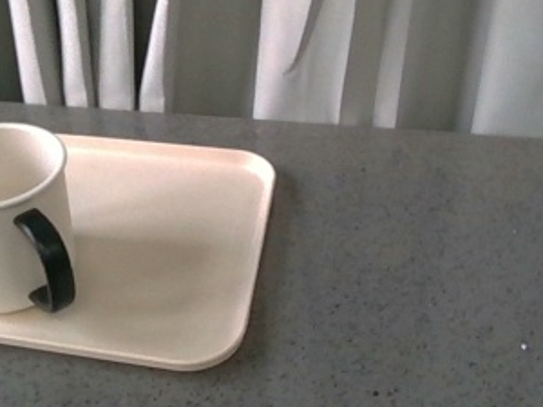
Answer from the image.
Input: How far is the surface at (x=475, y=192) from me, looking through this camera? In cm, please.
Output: 56.8 centimeters
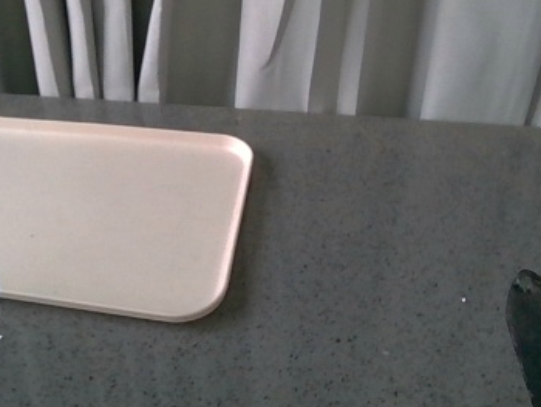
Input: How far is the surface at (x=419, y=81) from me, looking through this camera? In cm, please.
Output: 63.3 centimeters
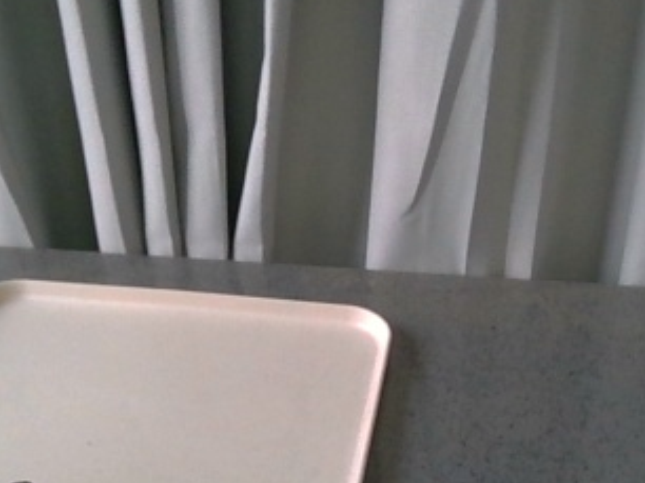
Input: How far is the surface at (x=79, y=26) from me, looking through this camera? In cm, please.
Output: 59.1 centimeters
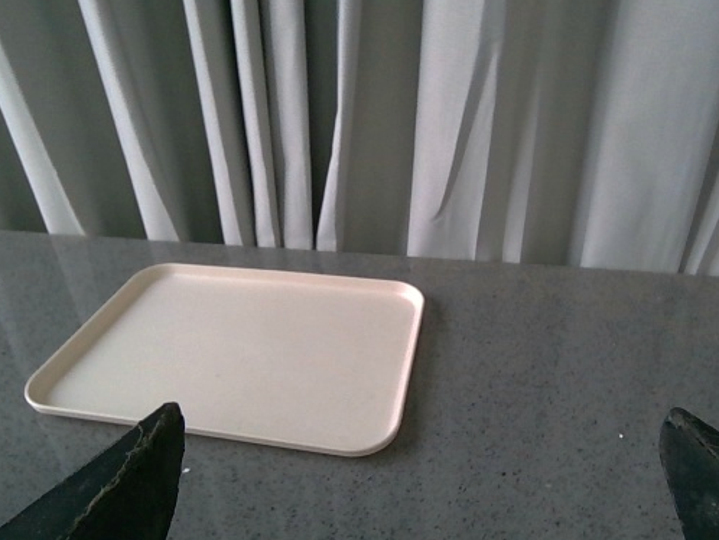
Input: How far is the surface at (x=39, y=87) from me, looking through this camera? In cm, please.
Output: 63.9 centimeters
